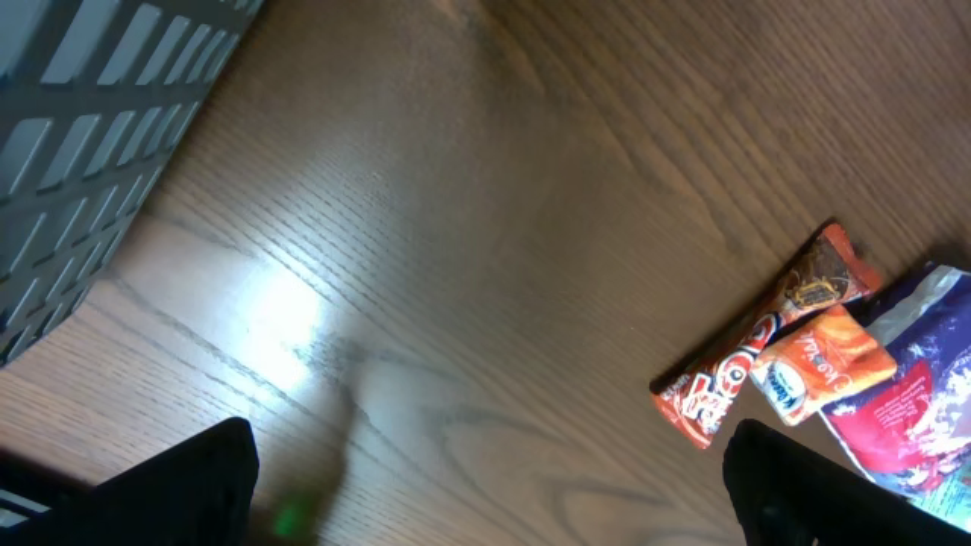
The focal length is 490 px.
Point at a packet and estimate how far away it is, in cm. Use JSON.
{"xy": [827, 279], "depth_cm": 32.3}
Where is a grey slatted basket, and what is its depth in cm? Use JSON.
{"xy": [113, 62], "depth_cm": 13.6}
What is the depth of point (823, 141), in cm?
32.4
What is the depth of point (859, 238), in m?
0.348
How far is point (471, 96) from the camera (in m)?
0.289
